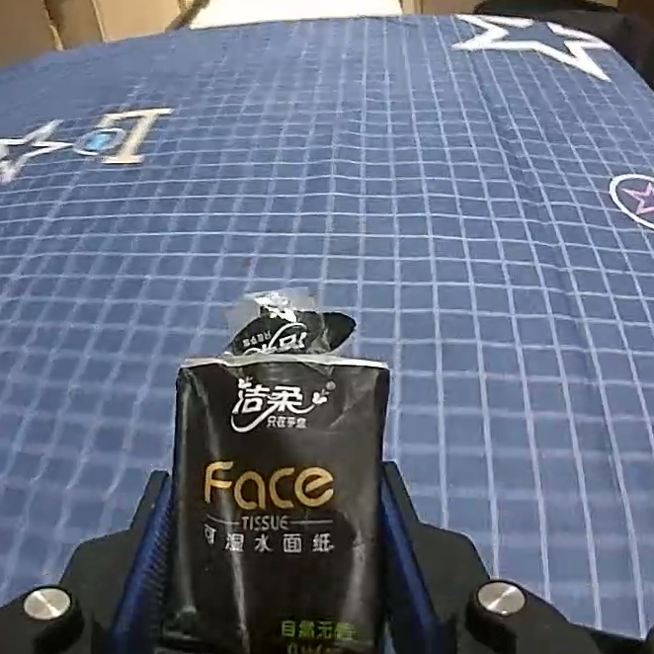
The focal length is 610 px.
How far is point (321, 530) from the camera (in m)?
0.103
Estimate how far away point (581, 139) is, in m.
0.249
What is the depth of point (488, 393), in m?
0.160
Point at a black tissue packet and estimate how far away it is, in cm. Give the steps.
Location: (278, 437)
Opposite edges: (175, 522), (378, 528)
Apparent size = √((378 - 175)² + (528 - 522)²) = 203 px
True size ≈ 3.7 cm
Distance = focal length × true size / apparent size = 610 × 3.7 / 203 = 11.1 cm
